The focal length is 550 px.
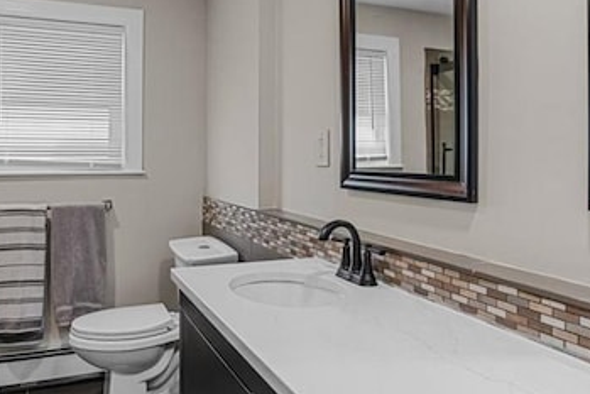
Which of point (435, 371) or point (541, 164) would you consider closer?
point (435, 371)

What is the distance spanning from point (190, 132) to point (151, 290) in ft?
3.07

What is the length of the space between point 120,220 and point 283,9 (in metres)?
1.50

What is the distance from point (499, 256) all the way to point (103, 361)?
184cm

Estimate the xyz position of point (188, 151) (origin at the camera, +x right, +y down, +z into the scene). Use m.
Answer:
(-0.63, -0.27, 3.19)

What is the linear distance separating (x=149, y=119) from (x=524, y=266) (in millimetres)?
2348

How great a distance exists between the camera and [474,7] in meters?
1.32

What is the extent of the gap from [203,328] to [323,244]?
0.63m

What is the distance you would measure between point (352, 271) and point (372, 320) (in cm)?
39

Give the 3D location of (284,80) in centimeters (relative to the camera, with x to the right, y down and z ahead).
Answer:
(-5, -51, 233)

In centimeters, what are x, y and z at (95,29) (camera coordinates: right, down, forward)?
(-110, -92, 291)

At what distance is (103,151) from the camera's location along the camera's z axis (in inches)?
118

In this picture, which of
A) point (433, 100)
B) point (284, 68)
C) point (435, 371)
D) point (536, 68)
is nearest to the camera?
point (435, 371)

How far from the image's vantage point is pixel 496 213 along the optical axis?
4.28 ft

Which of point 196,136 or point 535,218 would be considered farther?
point 196,136

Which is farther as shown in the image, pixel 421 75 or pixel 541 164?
pixel 421 75

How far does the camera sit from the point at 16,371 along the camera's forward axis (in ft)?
9.13

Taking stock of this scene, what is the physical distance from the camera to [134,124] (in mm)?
3024

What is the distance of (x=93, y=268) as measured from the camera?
9.49 feet

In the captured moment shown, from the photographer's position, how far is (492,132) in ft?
4.28

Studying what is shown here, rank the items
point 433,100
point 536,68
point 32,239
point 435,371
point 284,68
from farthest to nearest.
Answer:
point 32,239 → point 284,68 → point 433,100 → point 536,68 → point 435,371

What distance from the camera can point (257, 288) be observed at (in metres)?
1.75

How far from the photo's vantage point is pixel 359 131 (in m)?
1.80
